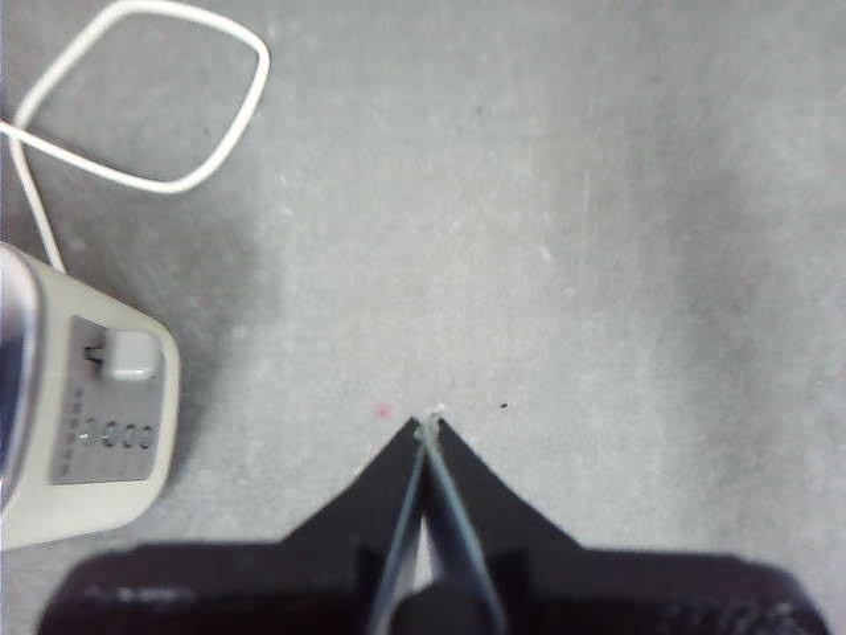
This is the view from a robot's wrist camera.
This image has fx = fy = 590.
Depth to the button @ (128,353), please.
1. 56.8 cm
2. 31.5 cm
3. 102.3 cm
2
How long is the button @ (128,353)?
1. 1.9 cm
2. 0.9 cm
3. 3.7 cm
3
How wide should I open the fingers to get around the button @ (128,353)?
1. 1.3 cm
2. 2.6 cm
2
